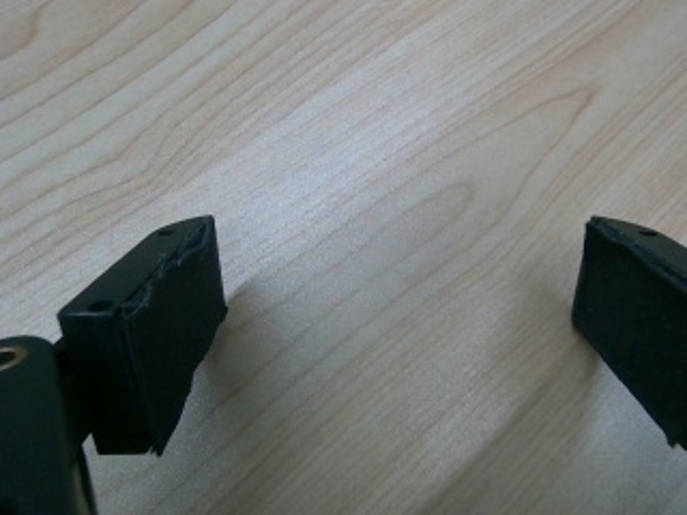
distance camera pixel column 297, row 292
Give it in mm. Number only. 104
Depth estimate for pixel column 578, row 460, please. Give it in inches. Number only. 3.4
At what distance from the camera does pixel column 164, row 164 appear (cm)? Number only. 12.0
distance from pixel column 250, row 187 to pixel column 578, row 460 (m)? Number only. 0.093
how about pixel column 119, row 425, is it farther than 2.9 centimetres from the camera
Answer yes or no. Yes
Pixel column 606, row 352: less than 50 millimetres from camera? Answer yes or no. No
